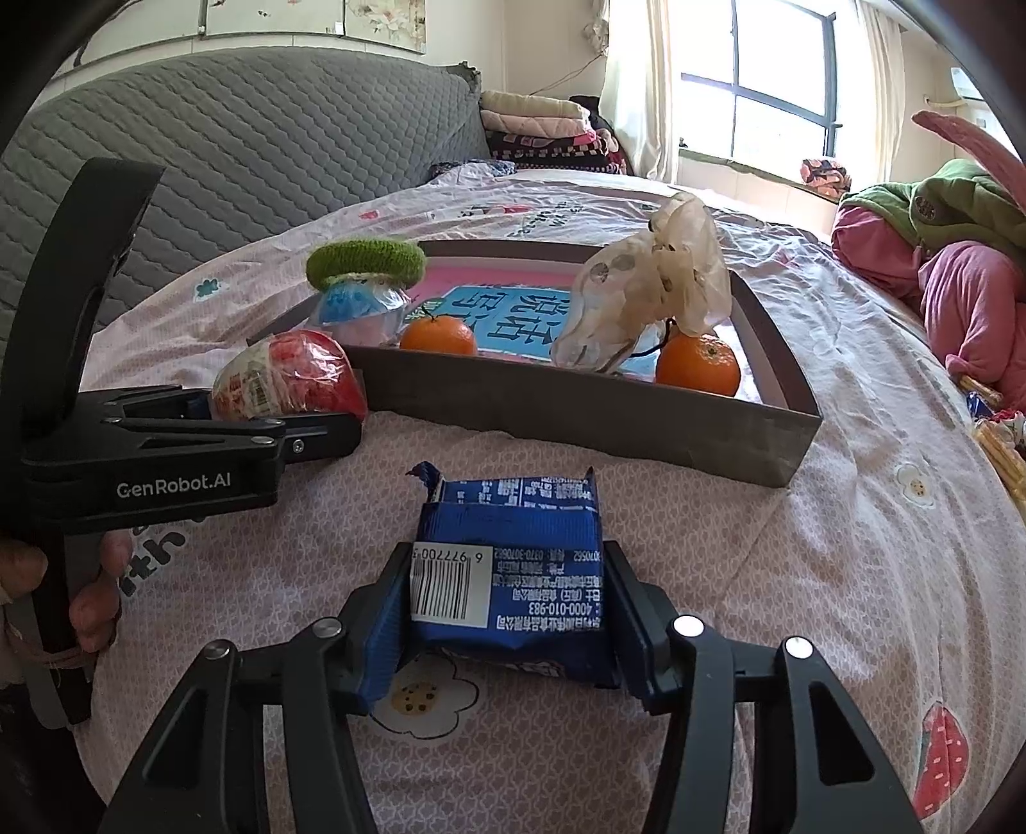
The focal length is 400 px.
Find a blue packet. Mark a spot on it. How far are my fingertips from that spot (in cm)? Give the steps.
Where the fingertips would meet: pixel (512, 557), depth ≈ 12.9 cm
Blue packet: pixel (507, 554), depth ≈ 9.8 cm
Forward = object depth − fingertip depth = 9.8 − 12.9 = -3.1 cm
Right of the fingertips ≈ -0.2 cm
Down from the fingertips ≈ -1.0 cm
Distance = √(forward² + right² + down²) = √((-3.1)² + (-0.2)² + (-1.0)²) = 3.3 cm
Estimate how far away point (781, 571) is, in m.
0.110
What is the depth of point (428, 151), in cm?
107.7
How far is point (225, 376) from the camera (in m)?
0.140
